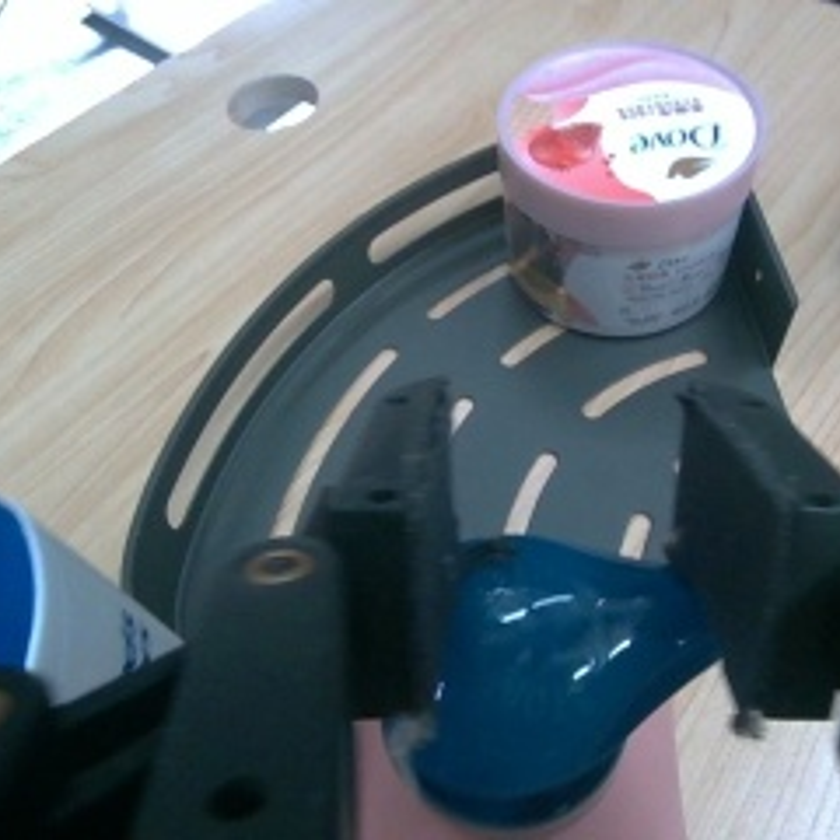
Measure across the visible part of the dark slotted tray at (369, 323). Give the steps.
True span ≈ 21.5 cm
Edge pixels: (192, 406), (784, 323)
Apparent span = sqrt((784 - 192)^2 + (406 - 323)^2) = 598 px
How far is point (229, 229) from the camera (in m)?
0.36
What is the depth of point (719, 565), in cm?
9.3
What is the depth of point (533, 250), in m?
0.29
